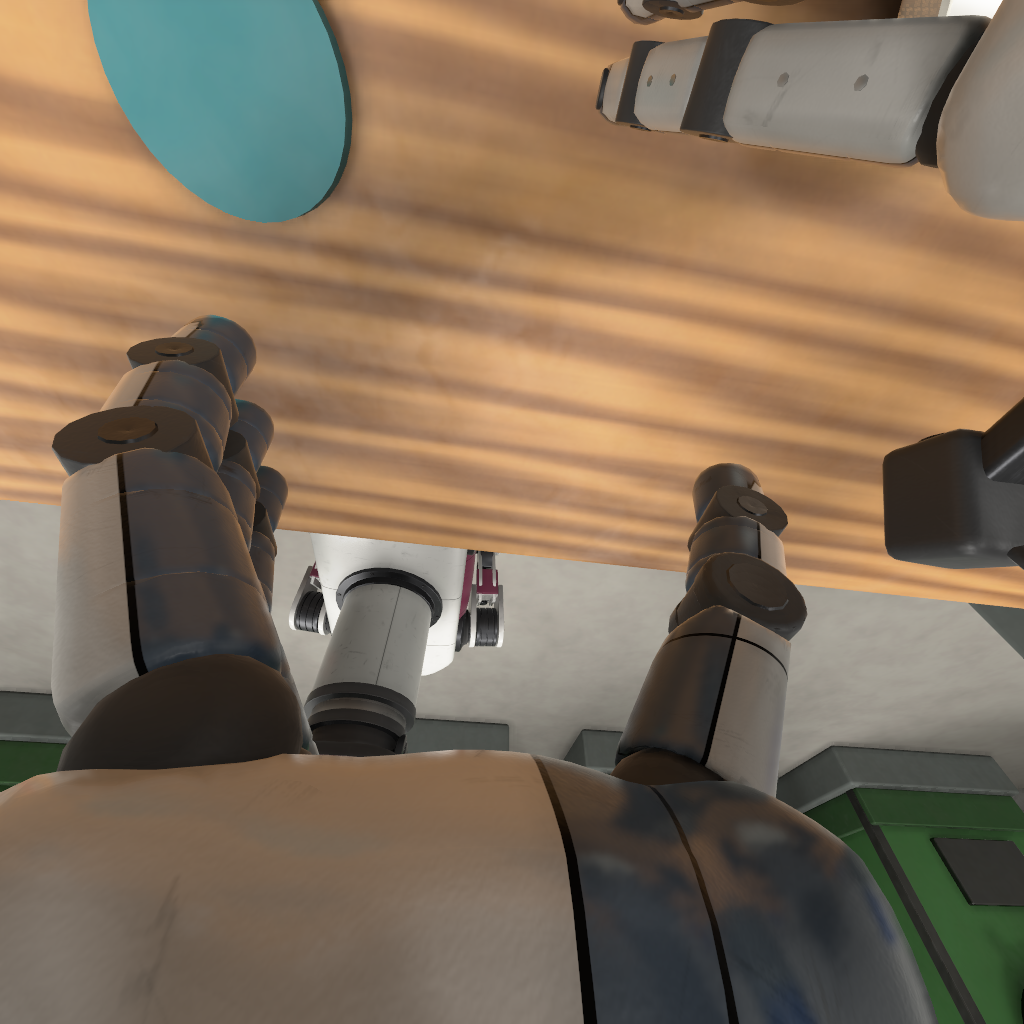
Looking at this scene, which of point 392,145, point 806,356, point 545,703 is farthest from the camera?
point 545,703

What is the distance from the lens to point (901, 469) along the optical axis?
0.305 feet

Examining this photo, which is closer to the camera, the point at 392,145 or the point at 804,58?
the point at 804,58

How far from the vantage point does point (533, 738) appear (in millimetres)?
2588

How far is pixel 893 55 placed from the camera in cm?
7.2

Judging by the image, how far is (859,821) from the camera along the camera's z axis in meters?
2.460

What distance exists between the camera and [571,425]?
333 mm

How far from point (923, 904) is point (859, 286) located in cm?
339.4

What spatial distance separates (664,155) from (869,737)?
11.533ft

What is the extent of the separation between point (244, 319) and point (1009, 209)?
343 millimetres

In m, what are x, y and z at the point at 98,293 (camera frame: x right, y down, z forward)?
(-0.264, -0.140, 0.271)

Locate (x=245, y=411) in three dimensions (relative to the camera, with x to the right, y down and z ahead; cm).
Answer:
(-7.4, -2.8, 11.8)

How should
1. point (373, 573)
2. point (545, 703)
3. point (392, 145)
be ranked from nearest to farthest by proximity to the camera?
point (392, 145) < point (373, 573) < point (545, 703)

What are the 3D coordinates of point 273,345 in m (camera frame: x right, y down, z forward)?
(-0.164, -0.115, 0.293)

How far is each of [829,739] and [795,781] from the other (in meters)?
0.514

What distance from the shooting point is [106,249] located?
10.05 inches

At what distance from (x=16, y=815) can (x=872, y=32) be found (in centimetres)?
14.6

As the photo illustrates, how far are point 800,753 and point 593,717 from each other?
1.502 m

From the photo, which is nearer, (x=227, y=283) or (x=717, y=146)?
(x=717, y=146)

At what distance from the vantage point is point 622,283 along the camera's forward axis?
0.878ft

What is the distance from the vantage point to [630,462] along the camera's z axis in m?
0.356

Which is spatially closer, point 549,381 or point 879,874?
point 549,381

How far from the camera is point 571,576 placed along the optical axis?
5.272ft
